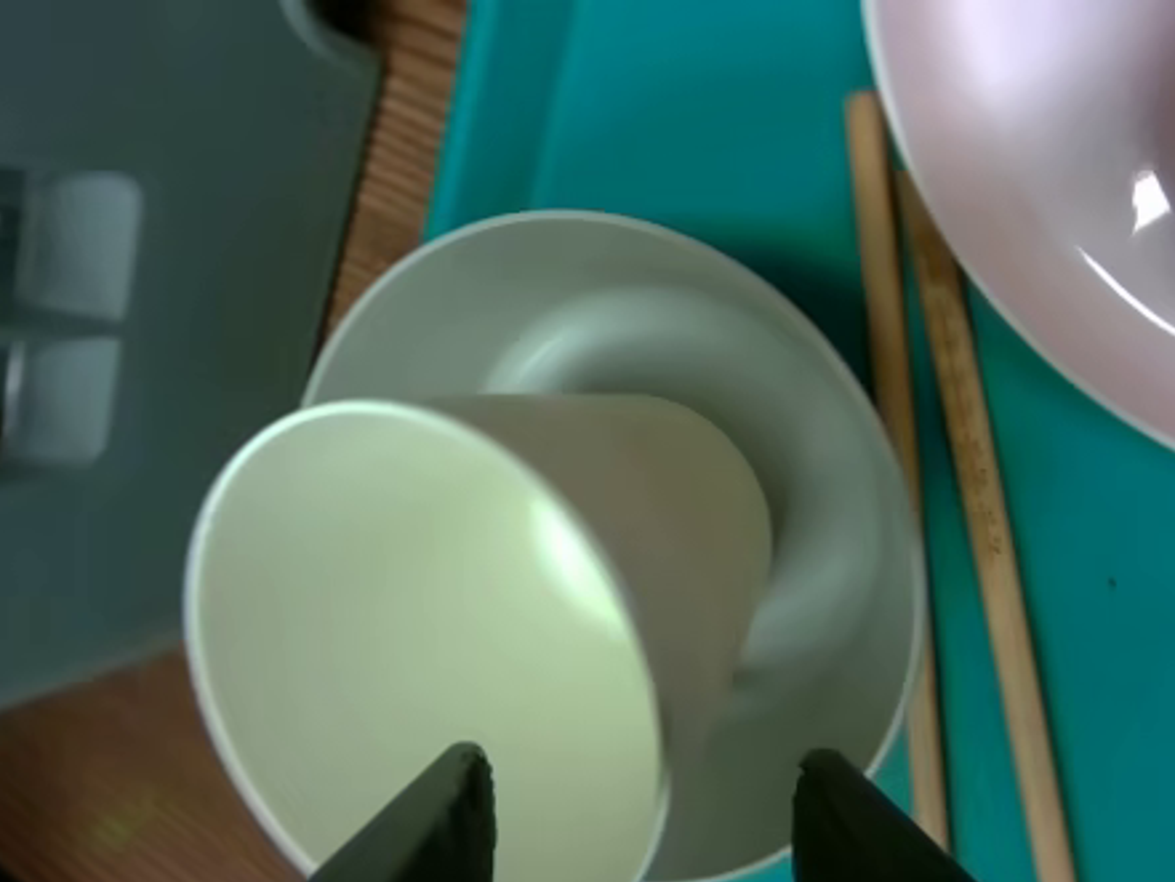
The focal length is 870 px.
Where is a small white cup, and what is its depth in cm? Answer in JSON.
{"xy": [478, 560], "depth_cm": 15.2}
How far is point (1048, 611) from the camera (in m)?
0.166
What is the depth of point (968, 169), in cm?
14.3
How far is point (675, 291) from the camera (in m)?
0.166
